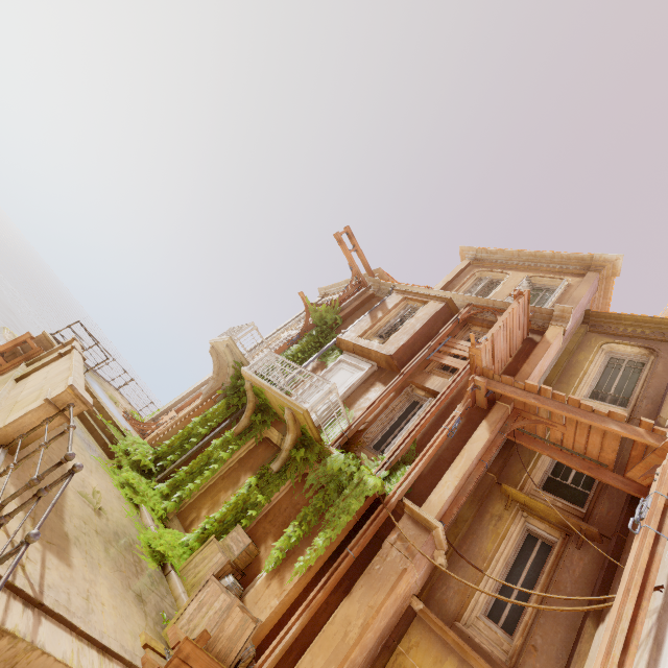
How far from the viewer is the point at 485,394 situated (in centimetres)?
930

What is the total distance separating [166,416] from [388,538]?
12.3 m

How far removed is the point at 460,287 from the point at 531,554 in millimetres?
10262

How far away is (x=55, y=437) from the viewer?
4.42 metres

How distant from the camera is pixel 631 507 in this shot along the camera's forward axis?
7746 mm

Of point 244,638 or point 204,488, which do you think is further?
point 204,488

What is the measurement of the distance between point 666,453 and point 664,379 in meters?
5.24

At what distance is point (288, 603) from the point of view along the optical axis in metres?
7.00

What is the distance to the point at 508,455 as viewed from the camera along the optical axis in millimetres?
9867

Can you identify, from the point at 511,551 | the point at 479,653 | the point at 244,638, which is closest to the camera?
the point at 244,638

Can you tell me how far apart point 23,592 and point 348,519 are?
564cm

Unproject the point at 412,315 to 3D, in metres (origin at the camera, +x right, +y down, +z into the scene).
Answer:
(3.25, -0.75, 13.76)

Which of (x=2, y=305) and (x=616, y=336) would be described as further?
(x=2, y=305)

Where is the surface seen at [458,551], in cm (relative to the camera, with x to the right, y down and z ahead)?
(285, 497, 763)

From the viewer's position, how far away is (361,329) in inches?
543

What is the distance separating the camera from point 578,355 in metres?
12.3

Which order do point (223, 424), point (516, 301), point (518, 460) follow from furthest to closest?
point (223, 424) > point (516, 301) > point (518, 460)

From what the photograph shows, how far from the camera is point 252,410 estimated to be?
11203 mm

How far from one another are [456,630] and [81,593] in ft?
23.9

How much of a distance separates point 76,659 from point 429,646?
666cm

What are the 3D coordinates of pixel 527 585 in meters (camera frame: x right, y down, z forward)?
(4.53, 5.87, 7.82)

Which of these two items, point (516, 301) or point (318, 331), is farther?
point (318, 331)

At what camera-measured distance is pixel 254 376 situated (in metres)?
10.8
